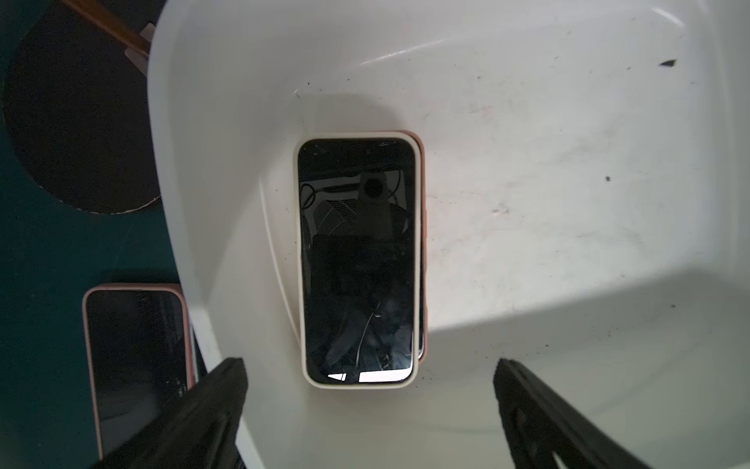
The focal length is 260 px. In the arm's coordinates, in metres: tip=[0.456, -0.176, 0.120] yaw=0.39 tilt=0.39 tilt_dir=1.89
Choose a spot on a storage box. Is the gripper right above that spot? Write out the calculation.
Storage box: at (527, 183)
Where the gripper would land: (368, 305)
Error right in the image ≈ 0.118 m
Error up in the image ≈ 0.071 m
Image right, in the arm's axes = (cos(yaw), sin(yaw)) = (cos(0.39), sin(0.39)) = (0.925, 0.380)
Image up, in the arm's axes = (-sin(yaw), cos(yaw)) = (-0.380, 0.925)
Move = error right * image right + error up * image up = 0.118 * (0.925, 0.380) + 0.071 * (-0.380, 0.925) = (0.082, 0.111) m
Target = tip + move = (0.456, -0.176) + (0.082, 0.111) = (0.538, -0.065) m
Length of the move = sqrt(0.082^2 + 0.111^2) = 0.138 m
Lined up (within 0.02 m)? 0.138 >= 0.02, so no
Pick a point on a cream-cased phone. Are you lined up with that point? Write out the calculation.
Cream-cased phone: at (356, 260)
Where the gripper would land: (368, 305)
Error right in the image ≈ -0.006 m
Error up in the image ≈ 0.026 m
Image right, in the arm's axes = (cos(yaw), sin(yaw)) = (cos(0.39), sin(0.39)) = (0.925, 0.380)
Image up, in the arm's axes = (-sin(yaw), cos(yaw)) = (-0.380, 0.925)
Move = error right * image right + error up * image up = -0.006 * (0.925, 0.380) + 0.026 * (-0.380, 0.925) = (-0.015, 0.022) m
Target = tip + move = (0.456, -0.176) + (-0.015, 0.022) = (0.441, -0.154) m
Length of the move = sqrt((-0.015)^2 + 0.022^2) = 0.027 m
Lined up (within 0.02 m)? 0.027 >= 0.02, so no
